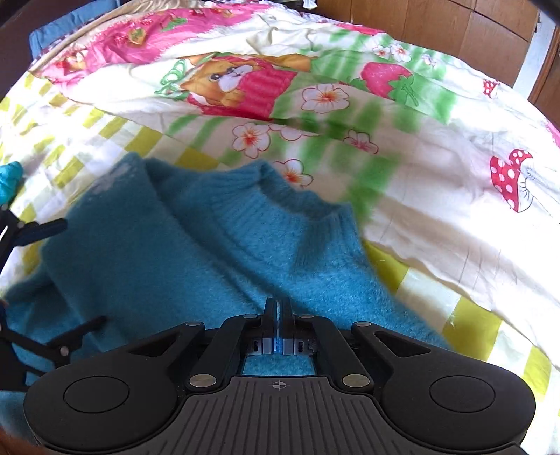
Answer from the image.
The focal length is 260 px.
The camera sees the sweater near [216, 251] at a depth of 21.2 cm.
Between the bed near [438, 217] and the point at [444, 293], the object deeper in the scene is the bed near [438, 217].
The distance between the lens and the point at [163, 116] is 32.8 cm.
